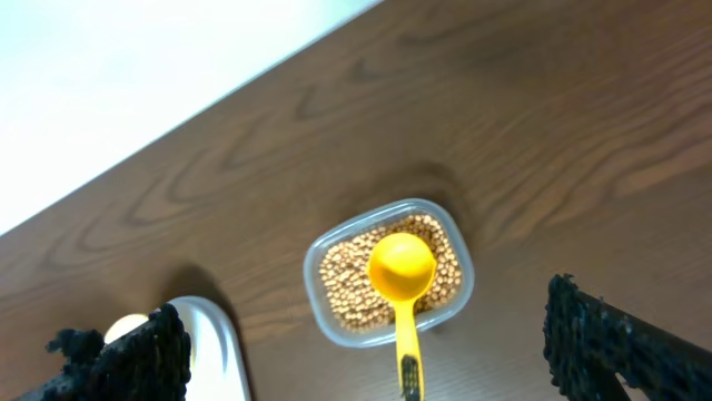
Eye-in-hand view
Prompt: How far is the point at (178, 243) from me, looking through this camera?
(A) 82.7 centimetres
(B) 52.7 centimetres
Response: B

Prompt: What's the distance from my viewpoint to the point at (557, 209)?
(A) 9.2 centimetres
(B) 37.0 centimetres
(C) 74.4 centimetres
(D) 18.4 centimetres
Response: B

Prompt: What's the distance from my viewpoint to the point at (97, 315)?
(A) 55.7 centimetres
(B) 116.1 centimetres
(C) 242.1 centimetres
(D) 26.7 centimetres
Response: A

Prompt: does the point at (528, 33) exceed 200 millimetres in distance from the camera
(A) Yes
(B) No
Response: A

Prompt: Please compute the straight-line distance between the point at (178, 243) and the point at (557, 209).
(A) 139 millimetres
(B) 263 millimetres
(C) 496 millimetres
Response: C

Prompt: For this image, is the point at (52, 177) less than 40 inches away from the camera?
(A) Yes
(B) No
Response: A

